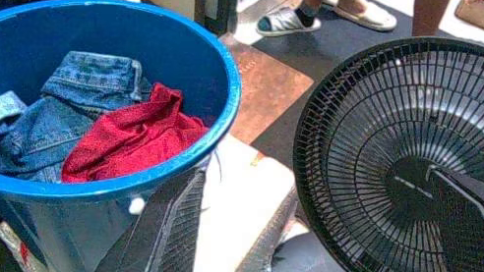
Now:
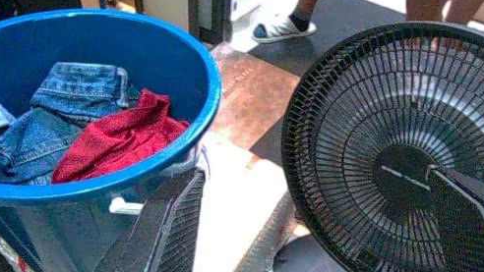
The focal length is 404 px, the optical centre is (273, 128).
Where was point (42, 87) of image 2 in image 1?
[55, 76]
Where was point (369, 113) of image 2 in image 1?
[382, 125]
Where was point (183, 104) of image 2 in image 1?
[194, 99]
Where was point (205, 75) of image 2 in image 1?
[223, 74]
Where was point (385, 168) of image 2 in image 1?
[398, 179]
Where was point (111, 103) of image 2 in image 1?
[124, 96]
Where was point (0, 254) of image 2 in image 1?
[1, 240]
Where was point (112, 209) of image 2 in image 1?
[132, 210]
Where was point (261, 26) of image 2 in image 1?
[265, 18]
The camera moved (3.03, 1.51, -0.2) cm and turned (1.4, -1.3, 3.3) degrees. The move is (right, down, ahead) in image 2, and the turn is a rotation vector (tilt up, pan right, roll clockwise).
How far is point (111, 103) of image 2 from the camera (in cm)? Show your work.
Match in image 1: (124, 96)
Lens distortion: small
Without the rotation = (124, 96) rotated by (-1.4, 1.3, -3.3) degrees = (133, 114)
Parallax in x = 133 - 111 = 22 px
Pixels from centre = 133 - 273 = -140 px
Depth = (focal length × move right - pixels from centre × move ahead) / parallax = (404 × 3.03 - (-140) × (-0.2)) / 22 = (1224.12 - 28) / 22 = 1196.12 / 22 = 54.4 cm
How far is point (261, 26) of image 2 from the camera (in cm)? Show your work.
Match in image 1: (265, 18)
Lens distortion: small
Without the rotation = (265, 18) rotated by (-1.4, 1.3, -3.3) degrees = (268, 29)
Parallax in x = 268 - 261 = 7 px, too small to triangulate
Depth by eye ≈ 149.6 cm
